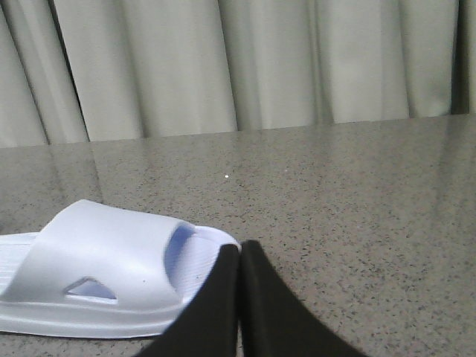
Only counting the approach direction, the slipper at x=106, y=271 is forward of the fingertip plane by 8 cm.
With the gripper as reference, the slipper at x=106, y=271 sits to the left.
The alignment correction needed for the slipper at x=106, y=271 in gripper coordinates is 8 cm to the left and 6 cm down.
